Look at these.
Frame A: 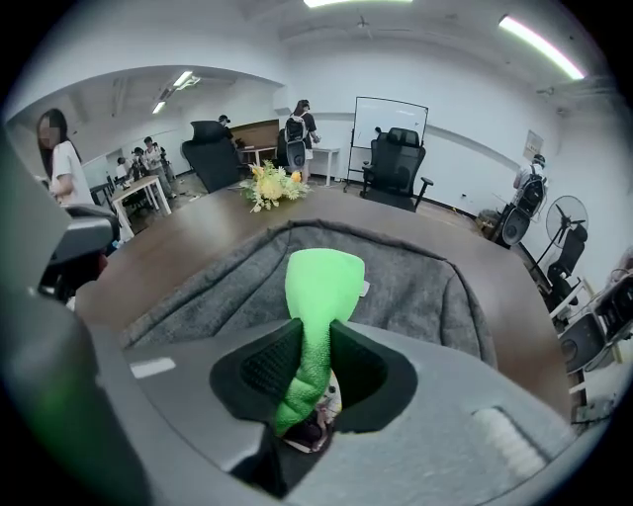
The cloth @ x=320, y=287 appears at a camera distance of 4.4 inches.
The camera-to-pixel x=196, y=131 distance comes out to 26.7 inches.
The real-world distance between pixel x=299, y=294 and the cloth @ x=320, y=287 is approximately 0.7 inches.
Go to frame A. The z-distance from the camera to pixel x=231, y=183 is 43.7 inches.
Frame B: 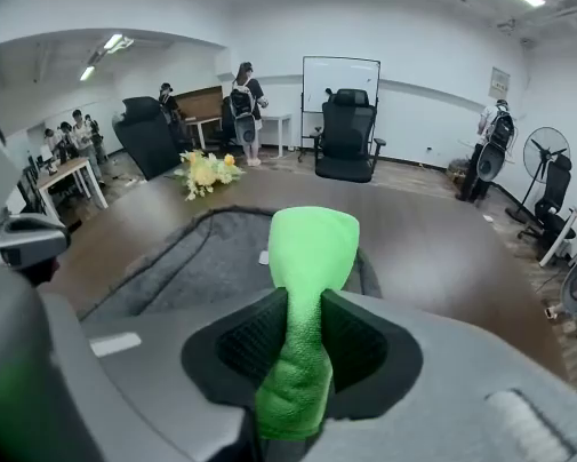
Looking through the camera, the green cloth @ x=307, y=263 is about 4.4 inches away.
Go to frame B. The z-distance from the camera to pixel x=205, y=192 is 19.5 inches.
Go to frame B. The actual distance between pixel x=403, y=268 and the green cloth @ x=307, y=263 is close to 9.4 inches.
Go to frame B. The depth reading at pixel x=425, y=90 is 67.7 inches.
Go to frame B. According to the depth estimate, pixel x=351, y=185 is 19.3 inches from the camera.
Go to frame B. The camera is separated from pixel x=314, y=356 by 3.9 inches.
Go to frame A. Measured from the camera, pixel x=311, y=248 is 8.4 inches away.
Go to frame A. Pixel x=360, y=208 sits 16.7 inches from the camera.
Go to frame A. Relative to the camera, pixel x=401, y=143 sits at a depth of 49.2 inches.
